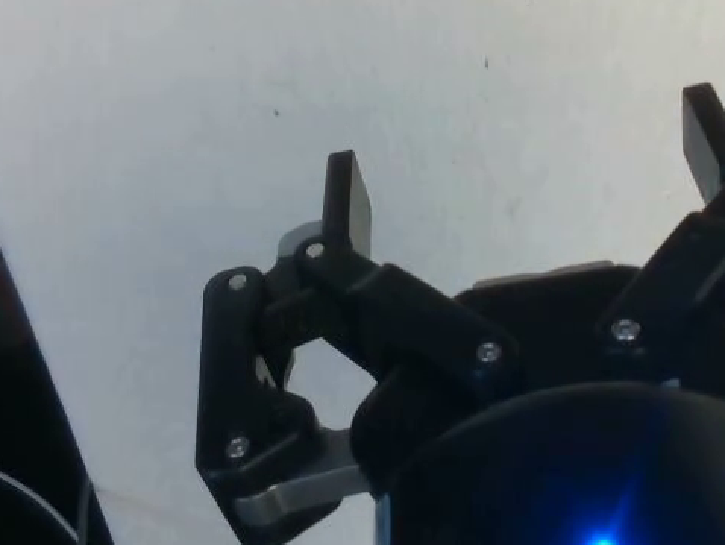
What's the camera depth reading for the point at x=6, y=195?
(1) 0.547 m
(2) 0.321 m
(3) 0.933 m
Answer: (1) 0.547 m
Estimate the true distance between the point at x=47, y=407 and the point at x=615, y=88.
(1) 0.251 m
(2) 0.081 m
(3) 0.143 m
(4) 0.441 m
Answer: (4) 0.441 m
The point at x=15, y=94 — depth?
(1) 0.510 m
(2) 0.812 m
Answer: (1) 0.510 m
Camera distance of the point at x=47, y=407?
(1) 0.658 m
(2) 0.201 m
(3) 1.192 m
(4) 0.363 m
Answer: (1) 0.658 m
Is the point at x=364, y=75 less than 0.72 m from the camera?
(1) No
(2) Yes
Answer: (2) Yes
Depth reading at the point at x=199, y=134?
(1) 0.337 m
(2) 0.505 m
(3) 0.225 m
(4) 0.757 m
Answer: (2) 0.505 m
